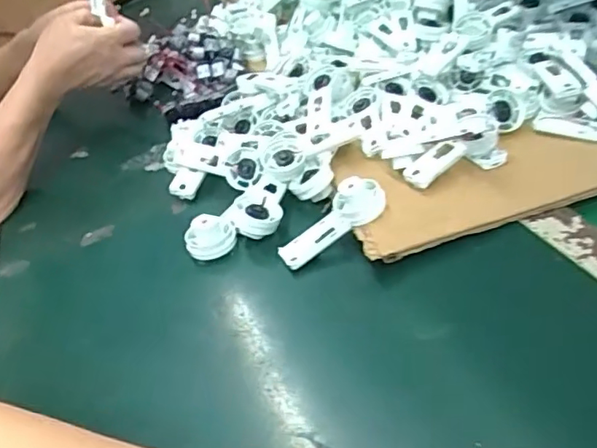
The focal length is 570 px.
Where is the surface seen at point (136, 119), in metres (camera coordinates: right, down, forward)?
(-0.230, -0.149, 0.833)

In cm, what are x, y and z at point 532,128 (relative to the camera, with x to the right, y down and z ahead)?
(21.1, -8.7, 50.6)

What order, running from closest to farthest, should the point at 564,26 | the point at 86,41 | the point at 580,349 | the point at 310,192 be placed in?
the point at 580,349 < the point at 310,192 < the point at 564,26 < the point at 86,41

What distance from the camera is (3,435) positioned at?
0.928 ft

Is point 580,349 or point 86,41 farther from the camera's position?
point 86,41

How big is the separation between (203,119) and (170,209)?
0.109 meters

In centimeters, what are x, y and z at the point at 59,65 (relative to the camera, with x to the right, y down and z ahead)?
(-26.9, -17.9, 66.5)

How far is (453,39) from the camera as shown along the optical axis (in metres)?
0.580

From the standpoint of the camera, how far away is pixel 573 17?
1.855 ft

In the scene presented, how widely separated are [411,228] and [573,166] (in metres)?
0.155

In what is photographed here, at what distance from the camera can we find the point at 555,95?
0.505 metres

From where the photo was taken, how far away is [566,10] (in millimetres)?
569

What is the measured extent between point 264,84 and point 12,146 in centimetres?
27.1

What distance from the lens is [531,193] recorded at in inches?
17.39

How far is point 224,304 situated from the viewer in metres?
0.451

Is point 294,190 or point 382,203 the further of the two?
point 294,190

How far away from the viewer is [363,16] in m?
0.705

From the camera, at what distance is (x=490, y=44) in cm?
56.7

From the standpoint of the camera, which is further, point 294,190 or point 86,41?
point 86,41

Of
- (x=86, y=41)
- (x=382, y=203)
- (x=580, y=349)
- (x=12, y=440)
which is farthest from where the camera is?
(x=86, y=41)

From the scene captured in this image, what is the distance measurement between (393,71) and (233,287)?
30.2 cm

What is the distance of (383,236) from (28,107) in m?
0.435

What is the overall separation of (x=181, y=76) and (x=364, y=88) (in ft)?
1.055
